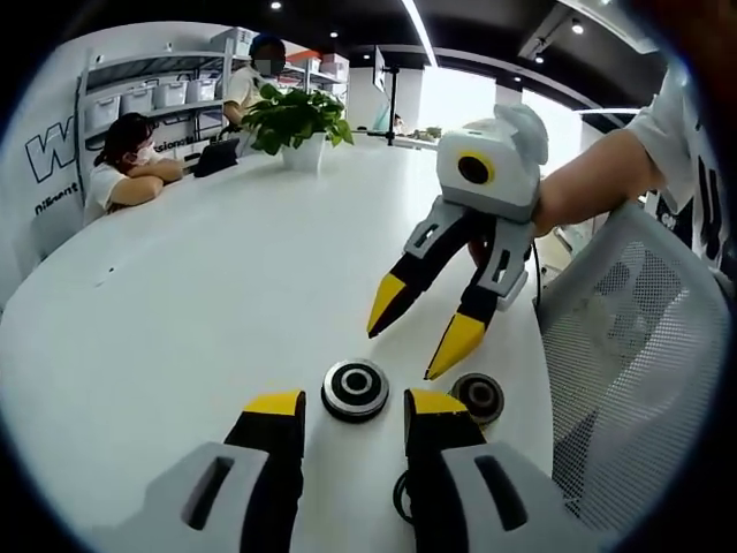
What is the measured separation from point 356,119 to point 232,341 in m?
5.566

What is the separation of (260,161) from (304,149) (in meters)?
0.371

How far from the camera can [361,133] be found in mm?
1767

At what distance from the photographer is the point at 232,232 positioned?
1.135 ft

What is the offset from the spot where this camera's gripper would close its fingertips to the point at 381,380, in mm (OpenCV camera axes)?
(7, 6, 33)

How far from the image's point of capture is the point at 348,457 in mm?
121

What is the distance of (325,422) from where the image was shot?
139 mm

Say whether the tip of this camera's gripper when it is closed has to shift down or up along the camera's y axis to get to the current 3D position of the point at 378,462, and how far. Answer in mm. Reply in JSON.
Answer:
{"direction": "down", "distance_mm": 52}

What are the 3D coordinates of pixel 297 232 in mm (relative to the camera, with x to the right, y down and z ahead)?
(-102, -74, 350)

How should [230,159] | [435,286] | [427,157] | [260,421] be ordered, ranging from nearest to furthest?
[260,421], [435,286], [230,159], [427,157]

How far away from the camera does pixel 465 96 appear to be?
361.4 cm

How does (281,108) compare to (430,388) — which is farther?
(281,108)

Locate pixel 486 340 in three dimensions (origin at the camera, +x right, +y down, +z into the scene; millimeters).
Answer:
(112, 55, 204)

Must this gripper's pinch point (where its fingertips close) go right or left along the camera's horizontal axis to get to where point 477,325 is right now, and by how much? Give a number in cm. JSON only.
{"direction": "right", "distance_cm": 6.5}

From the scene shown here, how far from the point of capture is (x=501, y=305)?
14.1cm

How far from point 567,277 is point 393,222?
0.917ft

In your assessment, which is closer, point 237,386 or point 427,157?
point 237,386

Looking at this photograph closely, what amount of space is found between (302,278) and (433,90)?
5471 mm

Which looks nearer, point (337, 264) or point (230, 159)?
point (337, 264)

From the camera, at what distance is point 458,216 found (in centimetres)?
17.9

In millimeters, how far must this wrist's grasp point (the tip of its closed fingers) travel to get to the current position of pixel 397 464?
56

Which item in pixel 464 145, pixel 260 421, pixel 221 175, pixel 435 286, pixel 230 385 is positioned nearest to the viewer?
pixel 260 421

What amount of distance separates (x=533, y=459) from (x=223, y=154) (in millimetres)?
1153

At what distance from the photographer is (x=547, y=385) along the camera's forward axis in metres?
0.160

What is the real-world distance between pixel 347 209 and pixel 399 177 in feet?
1.081

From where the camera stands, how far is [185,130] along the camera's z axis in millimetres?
1713

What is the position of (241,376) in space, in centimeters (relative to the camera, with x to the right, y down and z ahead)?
(-9.5, 7.2, 15.9)
